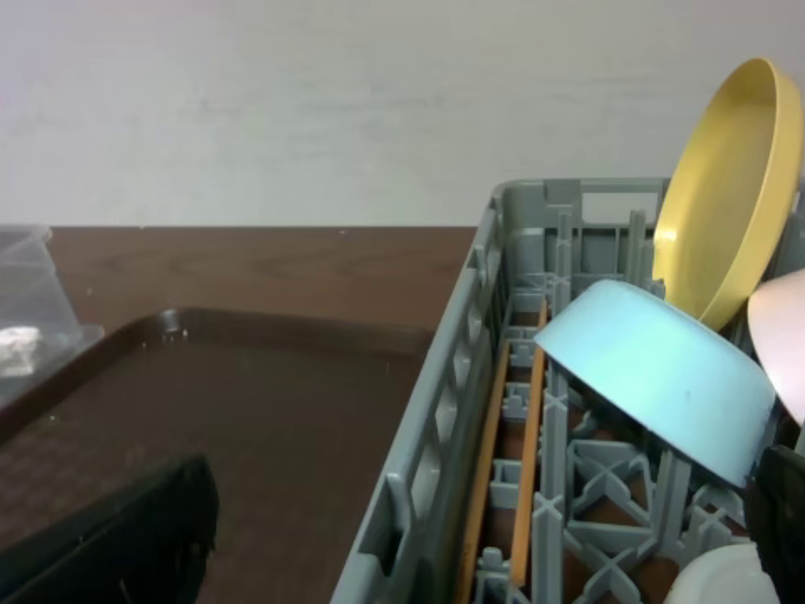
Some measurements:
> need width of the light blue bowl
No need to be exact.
My estimate is 5 cm.
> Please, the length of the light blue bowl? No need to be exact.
Around 10 cm long.
